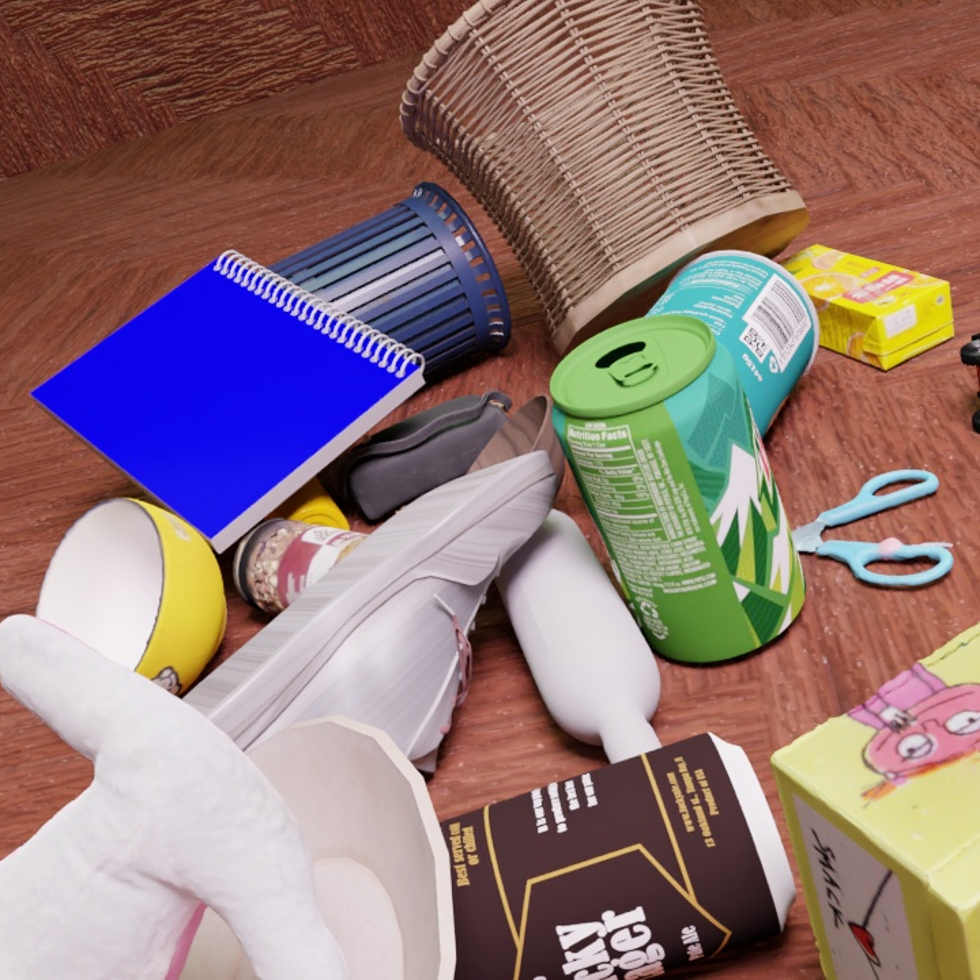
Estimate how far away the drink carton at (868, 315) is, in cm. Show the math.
Opposite edges: (783, 266), (953, 315)
Real size ≈ 11.6 cm
Apparent size = √((953 - 783)² + (315 - 266)²) = 177 px
Focal length ≈ 1250 px
Distance = focal length × real size / apparent size = 1250 × 11.6 / 177 = 81.9 cm
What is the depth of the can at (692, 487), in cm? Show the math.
Opposite edges: (615, 325), (749, 654)
Real size ≈ 16.0 cm
Apparent size = √((749 - 615)² + (654 - 325)²) = 355 px
Distance = focal length × real size / apparent size = 1250 × 16.0 / 355 = 56.3 cm
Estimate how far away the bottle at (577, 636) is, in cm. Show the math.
Opposite edges: (543, 521), (657, 748)
Real size ≈ 11.5 cm
Apparent size = √((657 - 543)² + (748 - 521)²) = 254 px
Distance = focal length × real size / apparent size = 1250 × 11.5 / 254 = 56.6 cm
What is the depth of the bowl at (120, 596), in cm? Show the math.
Opposite edges: (58, 545), (222, 640)
Real size ≈ 10.4 cm
Apparent size = √((222 - 58)² + (640 - 545)²) = 190 px
Distance = focal length × real size / apparent size = 1250 × 10.4 / 190 = 68.4 cm
